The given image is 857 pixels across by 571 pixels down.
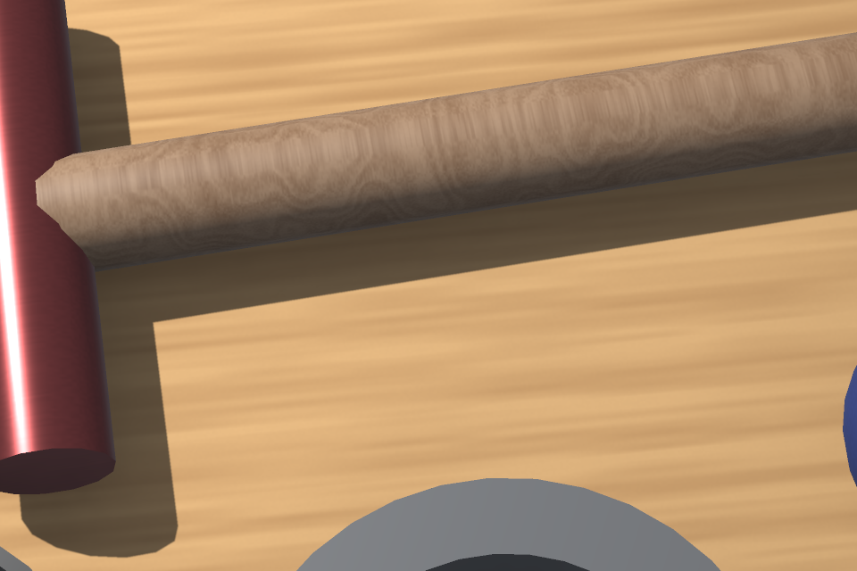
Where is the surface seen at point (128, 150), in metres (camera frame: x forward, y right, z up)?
(0.405, -0.062, 0.028)

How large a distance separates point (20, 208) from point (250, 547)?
82mm

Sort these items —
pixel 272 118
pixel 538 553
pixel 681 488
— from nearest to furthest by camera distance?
pixel 538 553 → pixel 681 488 → pixel 272 118

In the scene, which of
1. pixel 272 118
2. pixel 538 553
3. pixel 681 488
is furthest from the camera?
pixel 272 118

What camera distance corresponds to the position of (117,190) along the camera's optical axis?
39.9 centimetres

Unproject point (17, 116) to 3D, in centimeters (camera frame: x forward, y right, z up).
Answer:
(40.4, -8.4, 3.5)

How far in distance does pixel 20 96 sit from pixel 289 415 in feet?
0.28

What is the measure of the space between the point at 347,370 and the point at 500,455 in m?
0.04

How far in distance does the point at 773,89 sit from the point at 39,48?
0.15 m

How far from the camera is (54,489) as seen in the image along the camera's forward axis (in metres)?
0.40

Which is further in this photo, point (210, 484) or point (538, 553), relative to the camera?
point (210, 484)

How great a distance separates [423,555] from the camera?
0.37 m

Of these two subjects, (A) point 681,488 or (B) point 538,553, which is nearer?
(B) point 538,553

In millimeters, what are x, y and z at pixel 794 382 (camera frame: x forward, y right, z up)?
(407, 76, -20)

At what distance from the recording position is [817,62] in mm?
408

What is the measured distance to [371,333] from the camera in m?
0.41

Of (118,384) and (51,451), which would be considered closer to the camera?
(51,451)

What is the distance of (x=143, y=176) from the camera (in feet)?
1.31

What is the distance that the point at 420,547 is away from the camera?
1.214ft

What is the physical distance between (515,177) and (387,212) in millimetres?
27

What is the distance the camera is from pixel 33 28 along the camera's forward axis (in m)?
0.41

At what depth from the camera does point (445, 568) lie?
37.2cm

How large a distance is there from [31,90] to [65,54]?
1.6 centimetres
